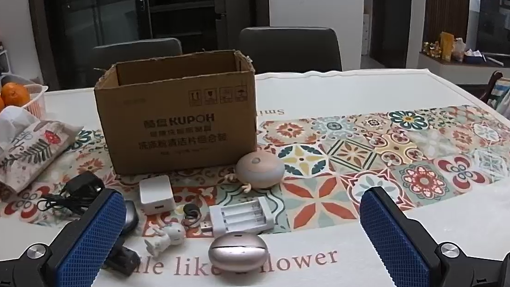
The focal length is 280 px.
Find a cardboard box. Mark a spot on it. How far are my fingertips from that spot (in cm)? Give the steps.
Where the fingertips would meet: pixel (244, 186), depth ≈ 12.9 cm
Cardboard box: pixel (178, 114), depth ≈ 38.8 cm
Forward = object depth - fingertip depth = 38.8 - 12.9 = 25.9 cm
Right of the fingertips ≈ -8.9 cm
Down from the fingertips ≈ -2.8 cm
Straight-line distance = √(forward² + right² + down²) = √(25.9² + (-8.9)² + (-2.8)²) = 27.5 cm
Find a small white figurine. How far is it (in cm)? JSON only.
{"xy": [166, 237], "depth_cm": 28.7}
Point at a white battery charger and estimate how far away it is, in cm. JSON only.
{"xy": [243, 218], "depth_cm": 33.6}
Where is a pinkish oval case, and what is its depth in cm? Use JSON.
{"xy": [238, 252], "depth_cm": 26.1}
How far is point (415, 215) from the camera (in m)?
0.309
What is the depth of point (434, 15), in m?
2.278
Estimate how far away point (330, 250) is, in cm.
28.4
